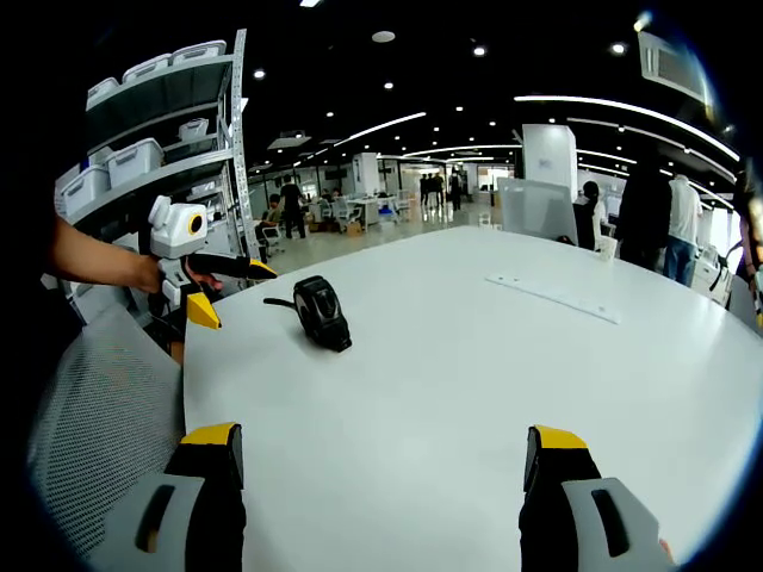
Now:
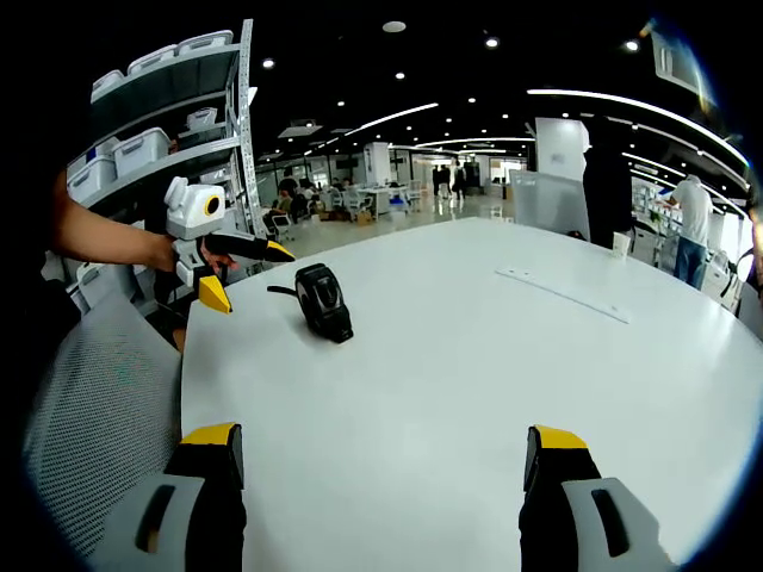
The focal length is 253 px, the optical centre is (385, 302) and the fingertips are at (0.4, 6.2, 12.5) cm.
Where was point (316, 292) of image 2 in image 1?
[315, 303]
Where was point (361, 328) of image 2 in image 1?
[360, 337]
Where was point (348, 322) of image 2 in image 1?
[347, 332]
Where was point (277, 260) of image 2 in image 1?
[259, 277]
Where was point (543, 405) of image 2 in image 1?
[537, 405]
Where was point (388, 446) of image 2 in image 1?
[389, 446]
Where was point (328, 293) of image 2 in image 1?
[327, 304]
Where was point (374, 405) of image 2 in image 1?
[375, 409]
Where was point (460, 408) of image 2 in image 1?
[458, 409]
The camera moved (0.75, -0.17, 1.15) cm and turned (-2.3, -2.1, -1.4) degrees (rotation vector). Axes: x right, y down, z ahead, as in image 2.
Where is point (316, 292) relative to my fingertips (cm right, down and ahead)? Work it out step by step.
Match in image 1: (315, 303)
Lens distortion: small
Without the rotation = (315, 303) rotated by (2.3, 2.1, 1.4) degrees = (325, 291)
Parallax in x = 325 - 316 = 9 px, too small to triangulate
Depth by eye ≈ 30.8 cm
Right of the camera ≈ -8.6 cm
Down from the camera ≈ -1.3 cm
Offset = (right, down, depth) - fingertips = (-8.6, -1.3, 30.8) - (0.4, 6.2, 12.5) = (-9.0, -7.5, 18.3) cm
Would the fingertips close on that exact spot? no
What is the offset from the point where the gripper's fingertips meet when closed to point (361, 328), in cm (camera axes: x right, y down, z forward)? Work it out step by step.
Match in image 1: (360, 337)
Lens distortion: small
Without the rotation = (360, 337) rotated by (2.3, 2.1, 1.4) degrees = (369, 326)
Parallax in x = 369 - 361 = 8 px, too small to triangulate
Depth by eye ≈ 33.9 cm
Right of the camera = (x - centre x) · depth / focal length = (361 - 385) · 33.9 / 253 = -3.2 cm
Down from the camera = (y - centre y) · depth / focal length = (328 - 302) · 33.9 / 253 = 3.5 cm
Offset = (right, down, depth) - fingertips = (-3.2, 3.5, 33.9) - (0.4, 6.2, 12.5) = (-3.6, -2.7, 21.4) cm
Would the fingertips close on that exact spot? no
